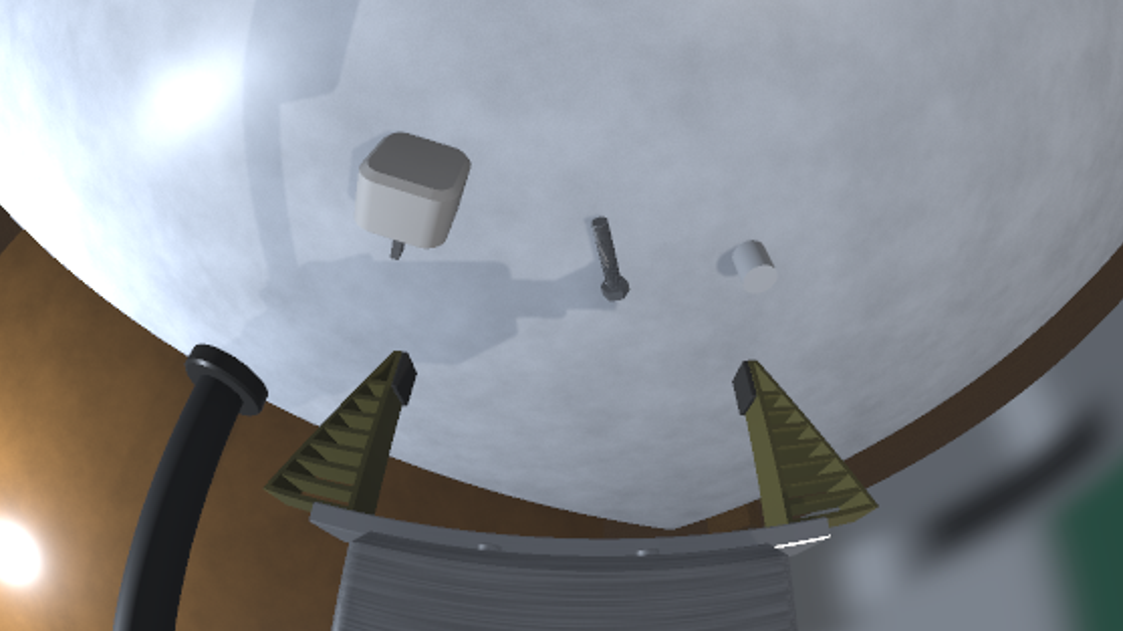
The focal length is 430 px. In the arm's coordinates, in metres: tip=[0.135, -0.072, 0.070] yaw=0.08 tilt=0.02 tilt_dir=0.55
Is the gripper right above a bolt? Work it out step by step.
Bolt: at (613, 281)
Going straight down, the gripper lands at: (575, 220)
Offset right in the picture ≈ 0.020 m
Offset up in the picture ≈ -0.030 m
Picture right, in the arm's axes = (cos(yaw), sin(yaw)) = (cos(0.08), sin(0.08)) = (0.997, 0.080)
Picture up, in the arm's axes = (-sin(yaw), cos(yaw)) = (-0.080, 0.997)
Move = offset right × picture right + offset up × picture up = 0.020 × (0.997, 0.080) + (-0.030) × (-0.080, 0.997) = (0.022, -0.028) m
Target = tip + move = (0.135, -0.072) + (0.022, -0.028) = (0.157, -0.100) m
Length of the move = √(0.022² + (-0.028)²) = 0.036 m
Lined up (within 0.02 m)? 0.036 ≥ 0.02, so no
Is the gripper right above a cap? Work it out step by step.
Cap: at (755, 267)
Going straight down, the gripper lands at: (575, 220)
Offset right in the picture ≈ 0.086 m
Offset up in the picture ≈ -0.010 m
Picture right, in the arm's axes = (cos(yaw), sin(yaw)) = (cos(0.08), sin(0.08)) = (0.997, 0.080)
Picture up, in the arm's axes = (-sin(yaw), cos(yaw)) = (-0.080, 0.997)
Move = offset right × picture right + offset up × picture up = 0.086 × (0.997, 0.080) + (-0.010) × (-0.080, 0.997) = (0.087, -0.003) m
Target = tip + move = (0.135, -0.072) + (0.087, -0.003) = (0.222, -0.075) m
Length of the move = √(0.087² + (-0.003)²) = 0.087 m
Lined up (within 0.02 m)? 0.087 ≥ 0.02, so no
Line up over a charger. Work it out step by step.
Charger: at (410, 190)
Going straight down, the gripper lands at: (575, 220)
Offset right in the picture ≈ -0.058 m
Offset up in the picture ≈ 0.041 m
Picture right, in the arm's axes = (cos(yaw), sin(yaw)) = (cos(0.08), sin(0.08)) = (0.997, 0.080)
Picture up, in the arm's axes = (-sin(yaw), cos(yaw)) = (-0.080, 0.997)
Move = offset right × picture right + offset up × picture up = -0.058 × (0.997, 0.080) + 0.041 × (-0.080, 0.997) = (-0.061, 0.036) m
Target = tip + move = (0.135, -0.072) + (-0.061, 0.036) = (0.074, -0.036) m
Length of the move = √((-0.061)² + 0.036²) = 0.071 m
Lined up before the move (within 0.02 m)? 0.071 ≥ 0.02, so no
